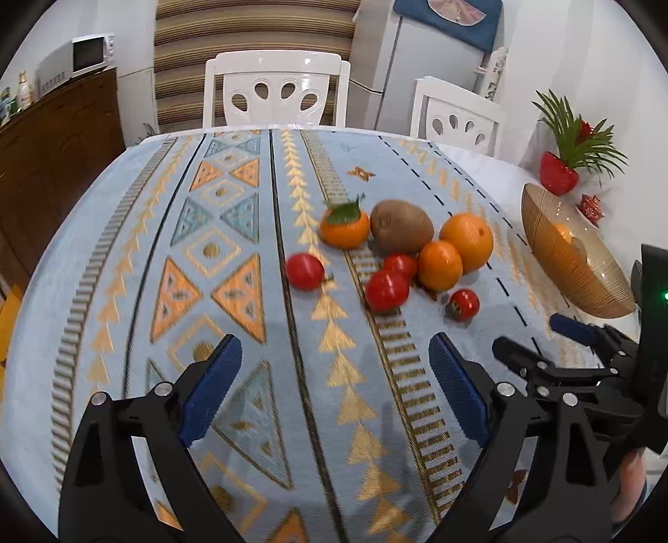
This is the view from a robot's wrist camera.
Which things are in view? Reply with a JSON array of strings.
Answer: ["tangerine with a leaf", "kiwi", "orange fruits", "tomatoes", "patterned tablecloth", "table", "woven basket", "potted plant", "white chairs", "microwave", "wooden cabinet", "gripper jaws"]
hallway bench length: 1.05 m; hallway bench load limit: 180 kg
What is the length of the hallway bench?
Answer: The hallway bench is 1.05 m long.
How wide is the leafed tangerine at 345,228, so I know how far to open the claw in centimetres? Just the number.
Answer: 5
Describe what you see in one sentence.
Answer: Fruit and small tomatoes sit on a table with a patterned blue cloth, with gripper jaws in the foreground, white chairs behind the table, and a basket and a potted plant to the right.
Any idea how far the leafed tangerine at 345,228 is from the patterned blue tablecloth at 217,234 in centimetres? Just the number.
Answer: 13
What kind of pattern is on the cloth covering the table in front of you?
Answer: It has rows of geometric shapes such as triangles and diamonds, separated by stripes and bands of arrow-like marks.
